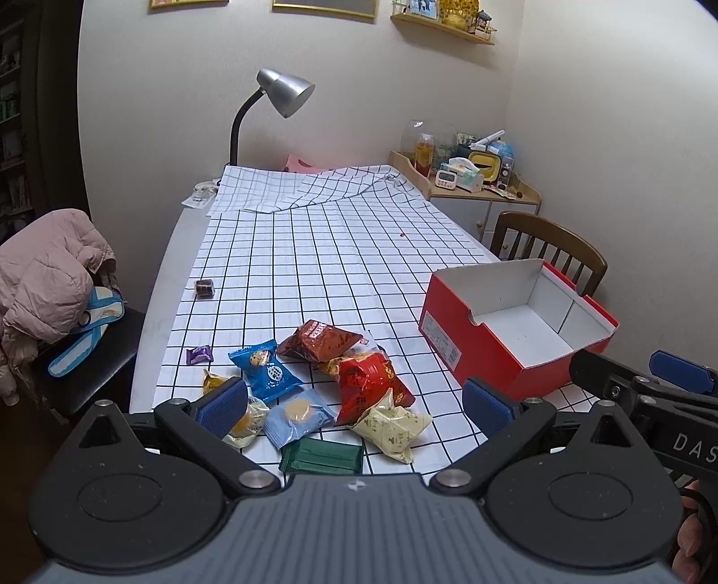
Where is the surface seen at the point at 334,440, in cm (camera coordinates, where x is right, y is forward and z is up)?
(-2.4, 36.9, -16.4)

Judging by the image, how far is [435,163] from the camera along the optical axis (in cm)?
124.6

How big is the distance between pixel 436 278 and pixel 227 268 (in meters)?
0.41

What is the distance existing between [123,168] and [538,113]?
173.9 centimetres

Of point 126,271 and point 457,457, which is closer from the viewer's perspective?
point 457,457

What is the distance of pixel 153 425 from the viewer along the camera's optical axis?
0.08 m

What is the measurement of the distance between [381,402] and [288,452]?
0.390ft

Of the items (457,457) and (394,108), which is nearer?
(457,457)

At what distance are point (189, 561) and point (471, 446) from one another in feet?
1.32

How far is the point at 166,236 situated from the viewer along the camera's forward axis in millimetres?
1197

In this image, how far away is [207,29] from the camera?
79.7cm

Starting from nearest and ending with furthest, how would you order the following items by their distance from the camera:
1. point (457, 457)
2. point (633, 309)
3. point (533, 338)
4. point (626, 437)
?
1. point (626, 437)
2. point (457, 457)
3. point (533, 338)
4. point (633, 309)

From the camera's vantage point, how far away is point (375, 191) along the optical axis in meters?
1.08

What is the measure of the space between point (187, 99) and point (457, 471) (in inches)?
51.43

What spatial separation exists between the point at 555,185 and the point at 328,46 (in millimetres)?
1069

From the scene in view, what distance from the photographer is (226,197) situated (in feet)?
3.06

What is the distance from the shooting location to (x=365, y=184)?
3.565 feet

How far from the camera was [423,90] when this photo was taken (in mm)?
1184

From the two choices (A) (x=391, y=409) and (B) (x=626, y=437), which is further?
(A) (x=391, y=409)

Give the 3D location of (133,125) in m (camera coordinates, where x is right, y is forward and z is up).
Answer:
(-0.812, 0.905, 0.637)

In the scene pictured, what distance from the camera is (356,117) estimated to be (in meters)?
1.18

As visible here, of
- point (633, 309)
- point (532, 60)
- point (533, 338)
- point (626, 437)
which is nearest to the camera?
point (626, 437)

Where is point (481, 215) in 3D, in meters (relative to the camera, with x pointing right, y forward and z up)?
(0.493, 1.224, 0.328)
